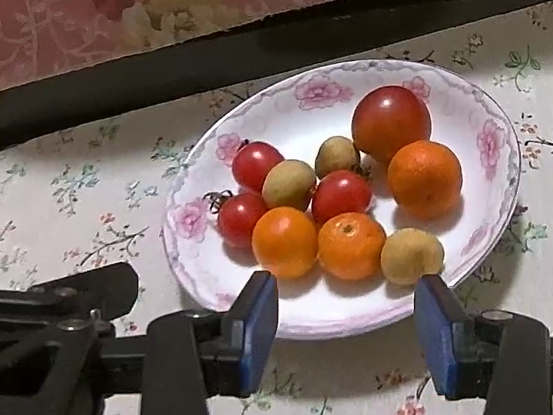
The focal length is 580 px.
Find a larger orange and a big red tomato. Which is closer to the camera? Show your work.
Larger orange: pixel (285, 236), depth ≈ 26.1 cm
Big red tomato: pixel (392, 117), depth ≈ 29.2 cm
Compare the depths: 26.1 < 29.2
Closer to the camera: larger orange
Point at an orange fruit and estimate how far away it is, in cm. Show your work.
Pixel: (425, 173)
Opposite edges: (424, 141), (424, 219)
Size in the image = 219 - 141 = 78 px
Real size ≈ 3.7 cm
Depth = focal length * real size / size in the image = 580 * 3.7 / 78 = 27.5 cm
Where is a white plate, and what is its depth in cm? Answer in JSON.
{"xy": [302, 111], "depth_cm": 35.1}
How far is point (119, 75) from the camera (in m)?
0.407
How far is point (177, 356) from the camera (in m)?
0.081
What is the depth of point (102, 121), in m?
0.419
